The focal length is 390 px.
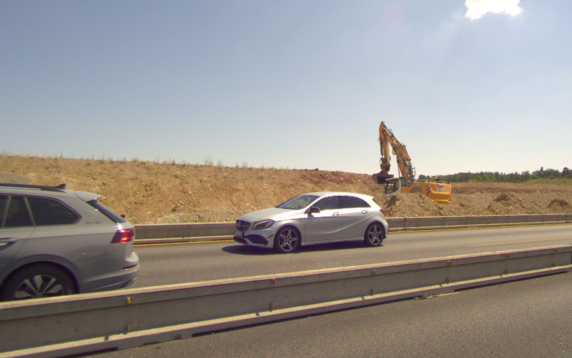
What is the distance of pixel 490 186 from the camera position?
207 feet

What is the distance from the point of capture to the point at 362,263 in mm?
7806

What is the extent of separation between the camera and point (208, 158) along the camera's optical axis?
43.6 meters

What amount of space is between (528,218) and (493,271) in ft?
50.2

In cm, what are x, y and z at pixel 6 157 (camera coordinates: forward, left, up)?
(3475, 2390, 174)

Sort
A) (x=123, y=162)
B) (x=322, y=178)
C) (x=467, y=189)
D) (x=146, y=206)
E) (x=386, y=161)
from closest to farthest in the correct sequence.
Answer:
(x=146, y=206)
(x=386, y=161)
(x=123, y=162)
(x=322, y=178)
(x=467, y=189)

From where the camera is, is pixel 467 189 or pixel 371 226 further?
pixel 467 189

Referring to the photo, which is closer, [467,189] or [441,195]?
[441,195]

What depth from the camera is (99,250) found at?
4497 mm

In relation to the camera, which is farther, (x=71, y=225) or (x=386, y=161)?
(x=386, y=161)

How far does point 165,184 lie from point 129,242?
34091 millimetres

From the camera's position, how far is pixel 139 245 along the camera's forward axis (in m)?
4.68

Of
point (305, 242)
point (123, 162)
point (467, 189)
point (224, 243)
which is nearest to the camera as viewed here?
point (305, 242)

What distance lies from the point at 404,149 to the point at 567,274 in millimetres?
26533

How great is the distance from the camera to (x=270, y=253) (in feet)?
29.2

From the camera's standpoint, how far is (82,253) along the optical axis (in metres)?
4.38

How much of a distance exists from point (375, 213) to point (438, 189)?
20.6 m

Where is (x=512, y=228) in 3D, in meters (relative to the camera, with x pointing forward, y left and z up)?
(15.18, -9.05, -1.89)

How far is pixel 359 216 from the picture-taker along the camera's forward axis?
10318 millimetres

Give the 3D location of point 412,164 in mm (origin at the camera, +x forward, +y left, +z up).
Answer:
(32441, -10616, 1190)

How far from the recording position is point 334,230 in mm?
9911

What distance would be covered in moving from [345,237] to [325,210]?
0.96 metres

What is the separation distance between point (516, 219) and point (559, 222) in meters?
2.29
